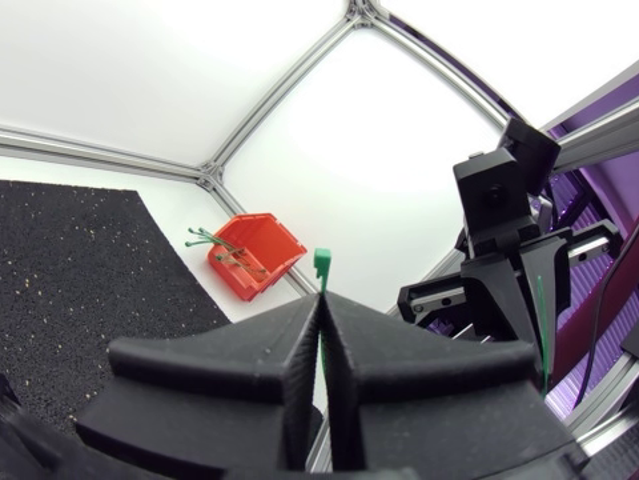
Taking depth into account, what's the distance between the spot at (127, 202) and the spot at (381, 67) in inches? 30.7 in.
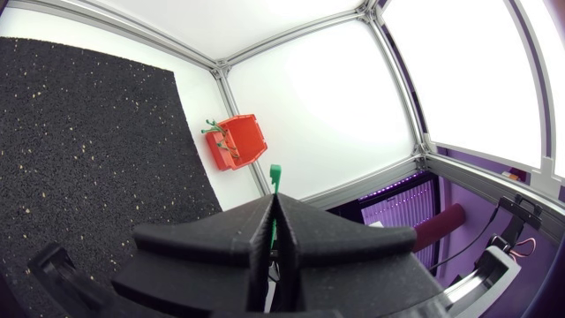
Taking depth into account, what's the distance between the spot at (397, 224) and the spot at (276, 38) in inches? 116.9 in.
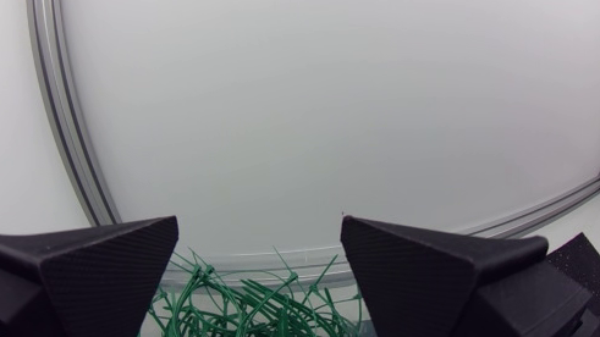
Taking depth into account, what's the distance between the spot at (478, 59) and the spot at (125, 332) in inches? 18.3 in.
